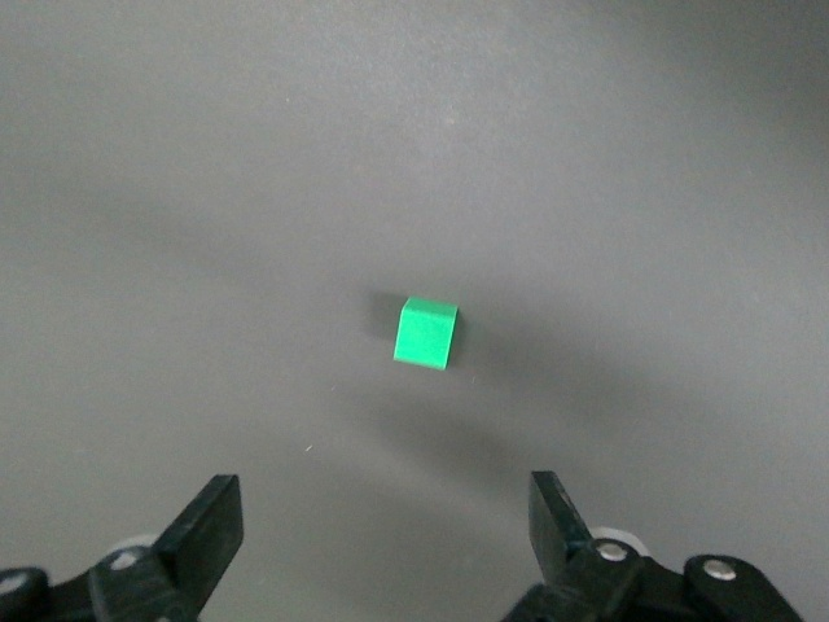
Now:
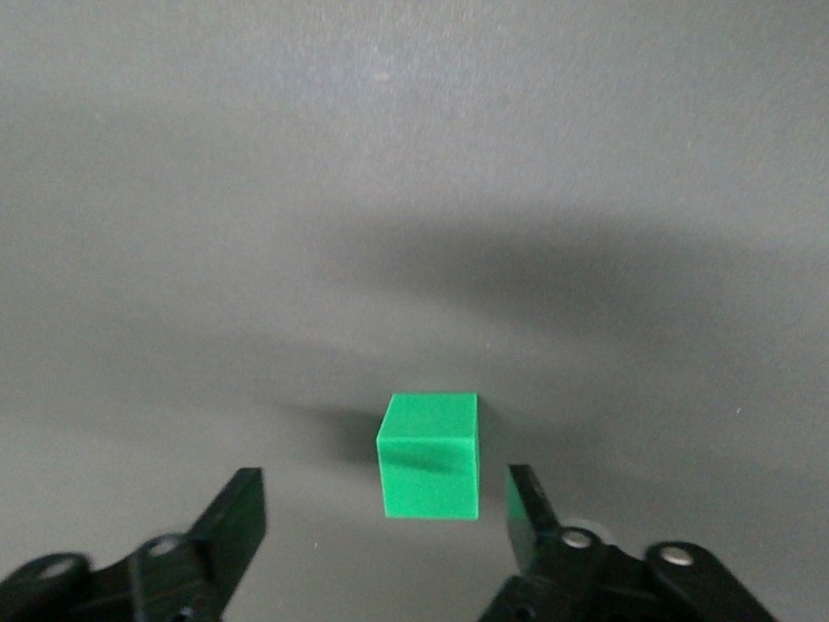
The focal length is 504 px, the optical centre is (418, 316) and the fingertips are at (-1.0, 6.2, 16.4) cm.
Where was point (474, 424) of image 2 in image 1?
[454, 318]
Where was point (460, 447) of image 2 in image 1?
[444, 324]
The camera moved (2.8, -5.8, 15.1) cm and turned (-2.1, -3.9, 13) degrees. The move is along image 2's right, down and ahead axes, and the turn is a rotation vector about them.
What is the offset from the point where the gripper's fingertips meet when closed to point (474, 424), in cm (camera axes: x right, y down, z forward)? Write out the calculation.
Match in image 1: (454, 318)
Lens distortion: small
With the camera's turn undone = (454, 318) rotated by (2.1, 3.9, -13) degrees = (486, 288)
Disparity in y = 288 - 424 = -136 px
Pixels from centre = 288 - 316 = -28 px
Depth = (focal length * move down - pixels from centre * move ahead) / disparity = (504 * (-5.8) - (-28) * 15.1) / (-136) = (-2923.2 - (-422.8)) / (-136) = -2500.4 / (-136) = 18.4 cm
Right of the camera = (x - centre x) * depth / focal length = (474 - 418) * 18.4 / 504 = 2.0 cm
Down from the camera = (y - centre y) * depth / focal length = (424 - 316) * 18.4 / 504 = 3.9 cm
From the fingertips = (right, down, depth) - fingertips = (2.0, 3.9, 18.4) - (-1.0, 6.2, 16.4) = (3.0, -2.3, 2.0) cm
Is that point where the fingertips would close? no
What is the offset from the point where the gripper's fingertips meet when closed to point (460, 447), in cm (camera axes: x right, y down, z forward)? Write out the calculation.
Match in image 1: (444, 324)
Lens distortion: small
With the camera's turn undone = (444, 324) rotated by (2.1, 3.9, -13) degrees = (477, 296)
Disparity in y = 296 - 447 = -151 px
Pixels from centre = 296 - 316 = -20 px
Depth = (focal length * move down - pixels from centre * move ahead) / disparity = (504 * (-5.8) - (-20) * 15.1) / (-151) = (-2923.2 - (-302)) / (-151) = -2621.2 / (-151) = 17.4 cm
Right of the camera = (x - centre x) * depth / focal length = (460 - 418) * 17.4 / 504 = 1.4 cm
Down from the camera = (y - centre y) * depth / focal length = (447 - 316) * 17.4 / 504 = 4.5 cm
From the fingertips = (right, down, depth) - fingertips = (1.4, 4.5, 17.4) - (-1.0, 6.2, 16.4) = (2.4, -1.7, 1.0) cm
Is that point where the fingertips would close? maybe
